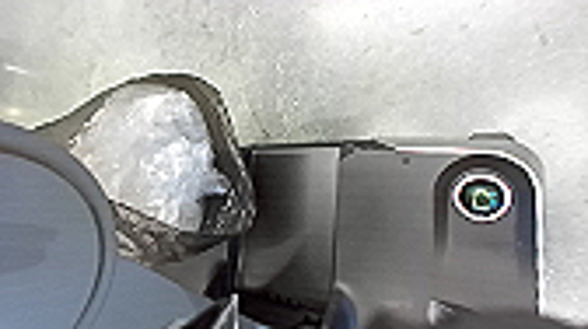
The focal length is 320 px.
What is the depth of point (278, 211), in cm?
53.6
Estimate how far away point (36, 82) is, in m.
1.381
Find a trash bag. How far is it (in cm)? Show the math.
Pixel: (148, 134)
Opposite edges: (115, 86), (197, 249)
Span in the image = sqrt((197 - 115)**2 + (249 - 86)**2) = 182 px
True span ~ 24.5 cm
Distance = focal length * true span / span in the image = 320 * 24.5 / 182 = 43.1 cm
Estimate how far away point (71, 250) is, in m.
0.185
